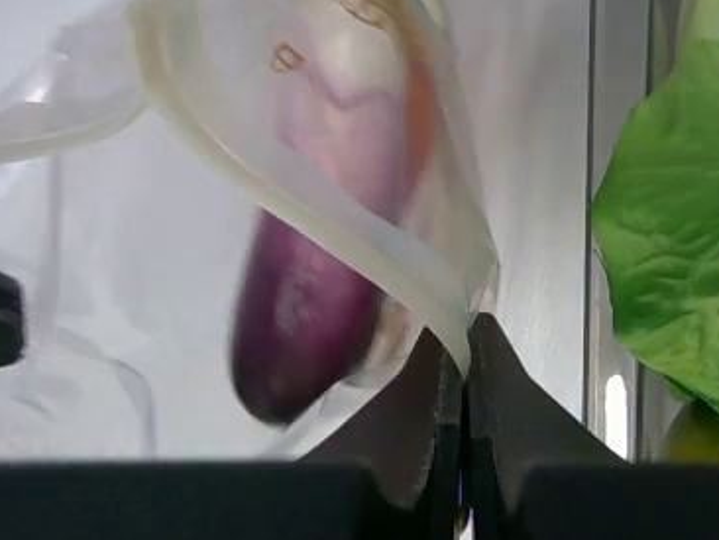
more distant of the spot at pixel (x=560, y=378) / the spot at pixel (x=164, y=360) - the spot at pixel (x=164, y=360)
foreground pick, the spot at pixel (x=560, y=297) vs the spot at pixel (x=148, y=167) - the spot at pixel (x=560, y=297)
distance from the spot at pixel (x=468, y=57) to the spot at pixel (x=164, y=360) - 203 millimetres
